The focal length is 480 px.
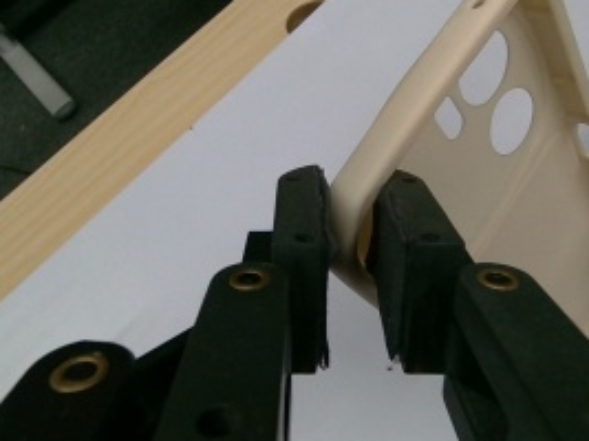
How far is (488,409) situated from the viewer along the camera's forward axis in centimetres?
7.1

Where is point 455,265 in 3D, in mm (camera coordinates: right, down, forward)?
(27, 8, 79)

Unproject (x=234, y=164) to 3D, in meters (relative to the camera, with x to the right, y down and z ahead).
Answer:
(-0.041, -0.040, 0.340)

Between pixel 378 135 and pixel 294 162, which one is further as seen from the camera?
pixel 294 162

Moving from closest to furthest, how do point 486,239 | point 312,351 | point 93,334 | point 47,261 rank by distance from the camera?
point 312,351 → point 486,239 → point 93,334 → point 47,261

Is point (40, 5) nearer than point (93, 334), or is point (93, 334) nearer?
point (93, 334)

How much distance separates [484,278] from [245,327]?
0.038 metres

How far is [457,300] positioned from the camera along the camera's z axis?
7.6 cm

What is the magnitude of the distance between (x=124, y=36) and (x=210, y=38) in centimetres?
108.0

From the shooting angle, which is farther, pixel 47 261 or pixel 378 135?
pixel 47 261

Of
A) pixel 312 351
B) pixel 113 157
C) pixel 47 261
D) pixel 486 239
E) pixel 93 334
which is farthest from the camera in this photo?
pixel 113 157

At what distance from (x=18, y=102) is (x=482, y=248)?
4.884ft

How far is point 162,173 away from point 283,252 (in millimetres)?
286

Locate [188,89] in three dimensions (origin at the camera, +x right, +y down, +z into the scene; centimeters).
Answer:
(-8.9, -11.2, 40.9)

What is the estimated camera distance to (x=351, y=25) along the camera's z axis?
1.212ft

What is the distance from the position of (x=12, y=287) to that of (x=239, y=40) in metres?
0.268

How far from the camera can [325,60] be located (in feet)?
1.183

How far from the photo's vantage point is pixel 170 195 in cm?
34.1

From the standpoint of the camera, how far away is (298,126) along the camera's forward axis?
13.42 inches

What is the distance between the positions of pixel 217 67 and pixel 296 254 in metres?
0.363

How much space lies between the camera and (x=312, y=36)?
0.373m

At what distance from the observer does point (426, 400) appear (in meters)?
0.250

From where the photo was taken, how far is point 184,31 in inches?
52.01
